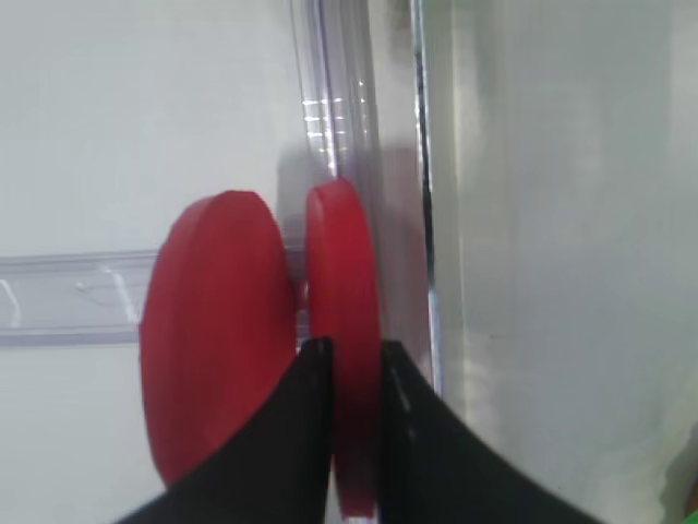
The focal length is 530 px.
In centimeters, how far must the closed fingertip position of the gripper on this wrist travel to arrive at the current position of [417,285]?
6.0

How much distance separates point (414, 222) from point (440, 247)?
11 mm

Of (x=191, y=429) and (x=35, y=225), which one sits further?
(x=35, y=225)

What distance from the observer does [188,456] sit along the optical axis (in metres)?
0.108

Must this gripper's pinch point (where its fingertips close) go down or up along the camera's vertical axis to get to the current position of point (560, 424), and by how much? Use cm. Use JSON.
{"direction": "down", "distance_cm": 3.5}

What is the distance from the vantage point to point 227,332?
0.127 meters

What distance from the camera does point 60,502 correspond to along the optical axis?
22.8 cm

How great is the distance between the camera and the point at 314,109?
0.164 m

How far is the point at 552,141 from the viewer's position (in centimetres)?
15.6

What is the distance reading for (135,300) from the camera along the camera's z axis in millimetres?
194

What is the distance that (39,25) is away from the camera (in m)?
0.170

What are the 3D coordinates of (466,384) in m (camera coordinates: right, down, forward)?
(0.040, 0.050, 0.183)

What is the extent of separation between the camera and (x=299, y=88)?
0.536ft

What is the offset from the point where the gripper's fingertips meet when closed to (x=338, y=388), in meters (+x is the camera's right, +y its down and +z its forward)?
(-0.003, 0.000, -0.023)

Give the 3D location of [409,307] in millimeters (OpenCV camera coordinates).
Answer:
(20, 23, 178)

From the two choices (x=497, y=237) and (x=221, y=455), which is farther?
(x=497, y=237)

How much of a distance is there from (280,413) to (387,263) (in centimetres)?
9.5

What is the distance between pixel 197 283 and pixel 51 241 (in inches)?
4.17

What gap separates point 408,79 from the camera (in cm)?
15.7

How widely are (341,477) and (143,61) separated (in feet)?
0.447

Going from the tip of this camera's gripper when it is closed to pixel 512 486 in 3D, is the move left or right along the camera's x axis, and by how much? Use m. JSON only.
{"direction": "right", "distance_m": 0.019}

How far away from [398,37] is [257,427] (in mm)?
117

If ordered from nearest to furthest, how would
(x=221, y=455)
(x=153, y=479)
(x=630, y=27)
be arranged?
1. (x=221, y=455)
2. (x=630, y=27)
3. (x=153, y=479)

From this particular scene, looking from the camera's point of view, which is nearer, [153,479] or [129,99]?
[129,99]

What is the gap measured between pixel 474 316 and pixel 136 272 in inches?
4.66

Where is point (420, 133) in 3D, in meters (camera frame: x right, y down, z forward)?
(0.021, -0.031, 0.162)

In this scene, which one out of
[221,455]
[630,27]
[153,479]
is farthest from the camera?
[153,479]
